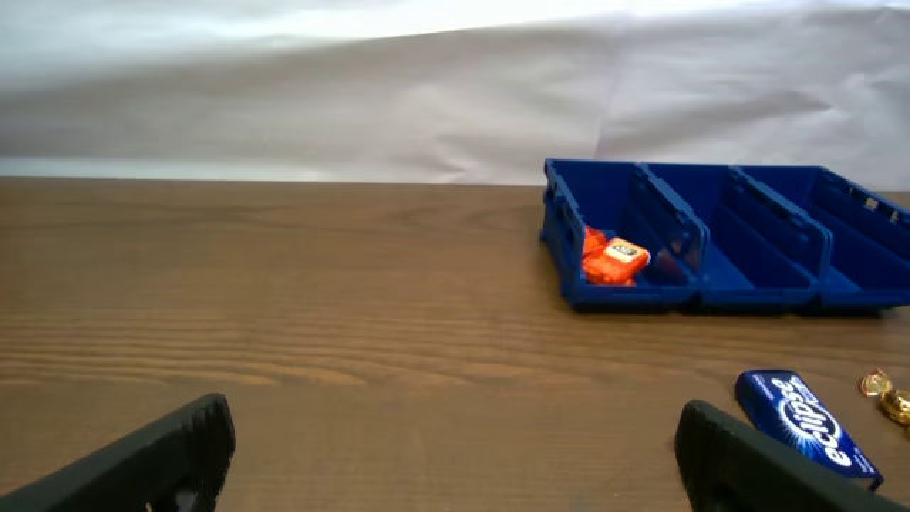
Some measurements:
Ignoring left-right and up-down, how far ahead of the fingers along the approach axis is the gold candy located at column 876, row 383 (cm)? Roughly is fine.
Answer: 20
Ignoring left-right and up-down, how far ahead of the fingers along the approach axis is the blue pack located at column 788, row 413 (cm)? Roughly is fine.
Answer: 15
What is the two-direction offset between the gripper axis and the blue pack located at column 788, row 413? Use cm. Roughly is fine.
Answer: 20 to the right, then 14 down
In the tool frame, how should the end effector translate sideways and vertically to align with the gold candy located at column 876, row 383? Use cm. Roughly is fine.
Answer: 30 to the right, then 15 down
